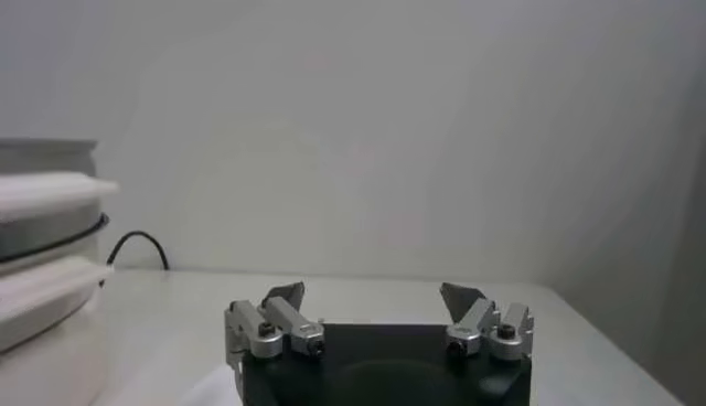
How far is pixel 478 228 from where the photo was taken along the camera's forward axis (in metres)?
0.568

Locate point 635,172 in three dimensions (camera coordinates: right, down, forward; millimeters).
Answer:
(418, -48, 537)

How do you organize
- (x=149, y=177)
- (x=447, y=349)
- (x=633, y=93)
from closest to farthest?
(x=447, y=349) < (x=633, y=93) < (x=149, y=177)

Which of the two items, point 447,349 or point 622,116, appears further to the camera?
point 622,116

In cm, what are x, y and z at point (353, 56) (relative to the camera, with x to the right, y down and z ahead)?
(-0.5, -22.0, 53.6)

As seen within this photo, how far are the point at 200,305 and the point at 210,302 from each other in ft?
0.043

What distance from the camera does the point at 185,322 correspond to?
44.8 centimetres

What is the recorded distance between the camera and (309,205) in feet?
1.906

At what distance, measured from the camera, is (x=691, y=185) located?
0.535m

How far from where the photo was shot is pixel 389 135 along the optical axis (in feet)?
1.809

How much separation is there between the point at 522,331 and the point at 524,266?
47.0cm

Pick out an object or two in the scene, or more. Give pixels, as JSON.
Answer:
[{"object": "steamer", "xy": [43, 222]}]

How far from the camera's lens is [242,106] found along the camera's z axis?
56.3 centimetres

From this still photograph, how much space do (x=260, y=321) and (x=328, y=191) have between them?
0.426m

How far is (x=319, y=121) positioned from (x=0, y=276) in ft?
1.344

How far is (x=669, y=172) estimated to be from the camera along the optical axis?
53.4cm

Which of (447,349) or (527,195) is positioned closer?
(447,349)

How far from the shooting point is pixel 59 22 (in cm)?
57.0
